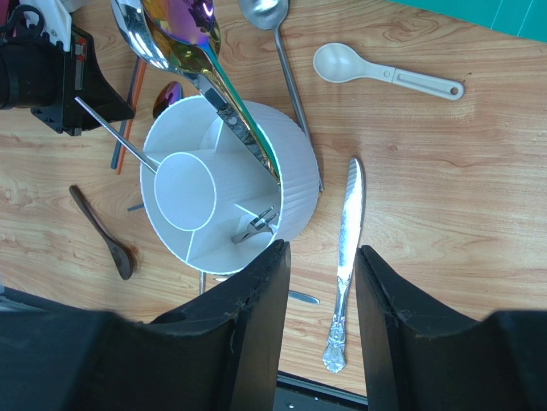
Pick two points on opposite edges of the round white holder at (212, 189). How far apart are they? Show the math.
True size ≈ 16.5 cm
Edges: (150, 220), (301, 131)
Apparent size = √((301 - 150)² + (220 - 131)²) = 175 px
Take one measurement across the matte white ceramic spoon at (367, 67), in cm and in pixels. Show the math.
True size ≈ 11.9 cm
Edges: (313, 59), (447, 79)
Apparent size = √((447 - 313)² + (79 - 59)²) = 135 px
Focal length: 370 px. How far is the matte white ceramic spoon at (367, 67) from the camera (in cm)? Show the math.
Depth = focal length × true size / apparent size = 370 × 11.9 / 135 = 32.6 cm
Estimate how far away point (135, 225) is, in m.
0.486
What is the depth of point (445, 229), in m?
0.327
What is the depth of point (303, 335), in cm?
40.8
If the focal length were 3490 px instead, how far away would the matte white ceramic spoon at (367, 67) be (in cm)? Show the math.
Depth = focal length × true size / apparent size = 3490 × 11.9 / 135 = 307.6 cm
